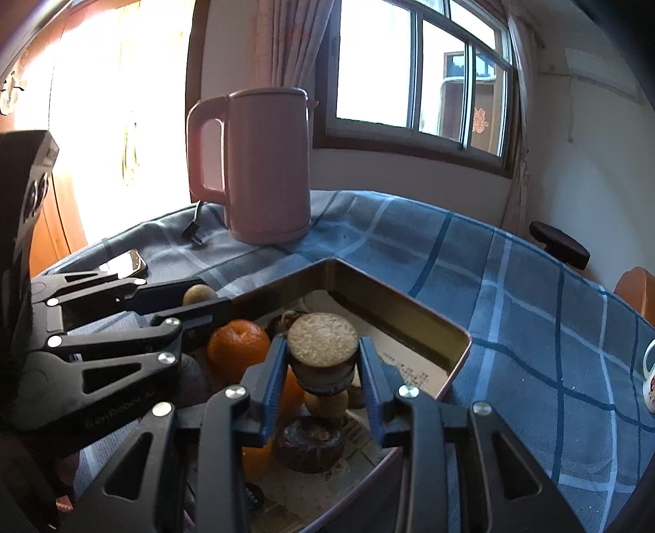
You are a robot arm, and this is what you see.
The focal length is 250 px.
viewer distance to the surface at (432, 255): 32 cm
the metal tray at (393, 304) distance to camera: 21 cm
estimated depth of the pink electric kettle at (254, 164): 31 cm
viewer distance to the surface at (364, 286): 22 cm
